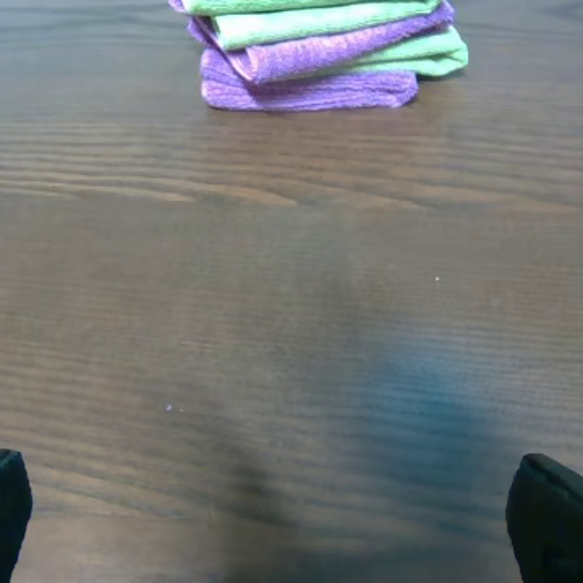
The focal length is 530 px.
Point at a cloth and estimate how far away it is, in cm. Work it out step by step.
Pixel: (358, 89)
Opposite edges: (202, 77), (408, 101)
Apparent span = √((408 - 202)² + (101 - 77)²) = 207 px
True span ≈ 14.3 cm
Depth = focal length × true span / apparent span = 530 × 14.3 / 207 = 36.6 cm
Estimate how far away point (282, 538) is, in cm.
19.6
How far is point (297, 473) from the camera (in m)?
0.211
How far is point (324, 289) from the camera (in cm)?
26.9
